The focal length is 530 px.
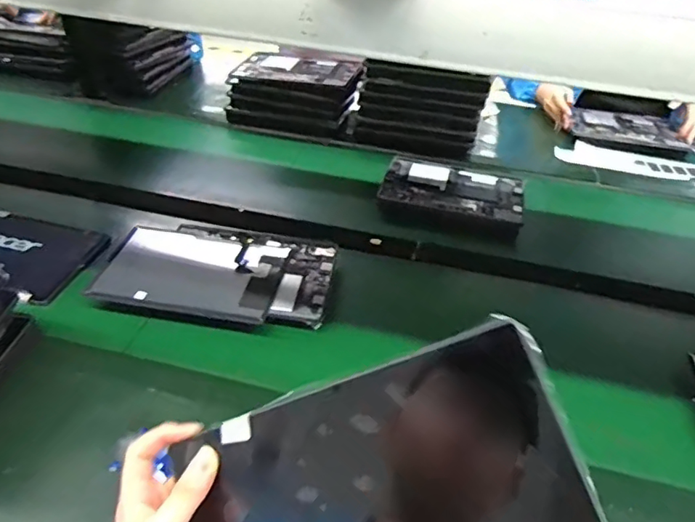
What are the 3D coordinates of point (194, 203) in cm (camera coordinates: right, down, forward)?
(-26.7, -10.1, 93.2)

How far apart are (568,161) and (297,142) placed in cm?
59.3

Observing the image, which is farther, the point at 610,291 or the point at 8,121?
the point at 8,121

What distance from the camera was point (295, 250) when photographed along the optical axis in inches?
31.93

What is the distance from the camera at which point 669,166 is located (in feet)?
3.74

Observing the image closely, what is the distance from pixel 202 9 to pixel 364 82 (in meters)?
0.77

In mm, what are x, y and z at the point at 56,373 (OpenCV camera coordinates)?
(-344, 132, 627)

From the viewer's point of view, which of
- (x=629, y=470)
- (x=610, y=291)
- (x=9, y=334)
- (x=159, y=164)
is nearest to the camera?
(x=629, y=470)

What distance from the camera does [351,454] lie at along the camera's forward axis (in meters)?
0.68

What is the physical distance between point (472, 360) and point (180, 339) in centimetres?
38.2

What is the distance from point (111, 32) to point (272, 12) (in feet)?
3.36

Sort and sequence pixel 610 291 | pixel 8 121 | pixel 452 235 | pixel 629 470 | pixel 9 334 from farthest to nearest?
pixel 8 121
pixel 452 235
pixel 610 291
pixel 9 334
pixel 629 470

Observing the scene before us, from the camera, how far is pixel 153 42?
4.096 feet

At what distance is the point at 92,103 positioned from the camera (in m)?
1.25

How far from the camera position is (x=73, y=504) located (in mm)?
530

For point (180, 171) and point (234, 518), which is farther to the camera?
point (180, 171)

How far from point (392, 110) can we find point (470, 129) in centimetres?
16.9

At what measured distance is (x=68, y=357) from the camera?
2.101ft

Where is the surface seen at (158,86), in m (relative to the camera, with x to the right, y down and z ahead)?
(-0.468, -0.431, 1.319)

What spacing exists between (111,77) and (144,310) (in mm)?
796

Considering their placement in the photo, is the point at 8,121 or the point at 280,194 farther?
the point at 8,121

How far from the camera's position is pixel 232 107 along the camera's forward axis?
1184 mm

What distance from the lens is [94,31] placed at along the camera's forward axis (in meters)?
1.22
